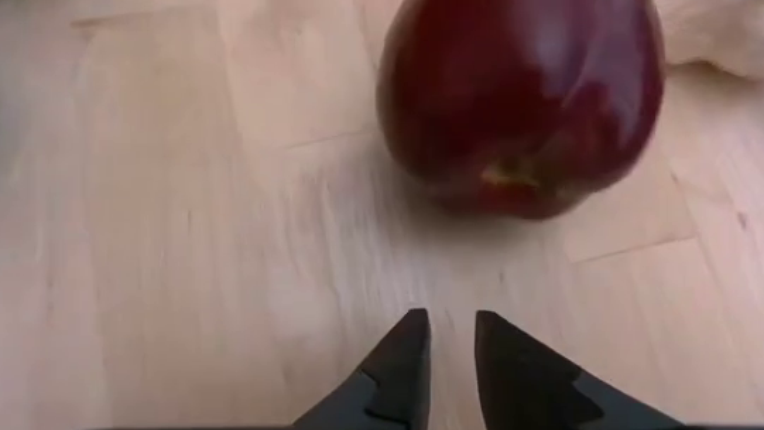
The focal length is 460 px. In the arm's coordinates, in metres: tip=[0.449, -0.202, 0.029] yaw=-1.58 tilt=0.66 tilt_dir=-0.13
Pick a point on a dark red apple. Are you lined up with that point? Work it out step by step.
Dark red apple: pixel (521, 101)
Going straight down, the gripper lands at: (437, 342)
Error right in the picture ≈ 0.011 m
Error up in the picture ≈ 0.046 m
Picture right, in the arm's axes = (cos(yaw), sin(yaw)) = (cos(-1.58), sin(-1.58)) = (-0.009, -1.000)
Picture up, in the arm's axes = (-sin(yaw), cos(yaw)) = (1.000, -0.009)
Move = error right * picture right + error up * picture up = 0.011 * (-0.009, -1.000) + 0.046 * (1.000, -0.009) = (0.046, -0.011) m
Goal = tip + move = (0.449, -0.202) + (0.046, -0.011) = (0.495, -0.213) m
Length of the move = sqrt(0.046^2 + (-0.011)^2) = 0.047 m
Lined up (within 0.02 m)? 0.047 >= 0.02, so no
